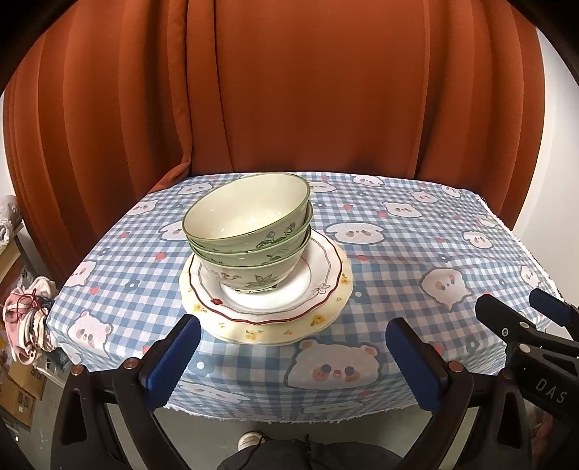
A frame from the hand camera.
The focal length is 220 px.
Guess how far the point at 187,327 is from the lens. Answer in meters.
0.096 m
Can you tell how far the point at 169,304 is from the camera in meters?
0.262 m
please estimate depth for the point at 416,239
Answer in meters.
0.397 m
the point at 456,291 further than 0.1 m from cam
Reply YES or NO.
YES
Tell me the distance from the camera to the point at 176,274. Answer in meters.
0.307 m
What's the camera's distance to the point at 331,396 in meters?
0.212 m
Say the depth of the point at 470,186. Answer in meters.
0.663 m
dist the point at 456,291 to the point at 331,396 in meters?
0.256 m
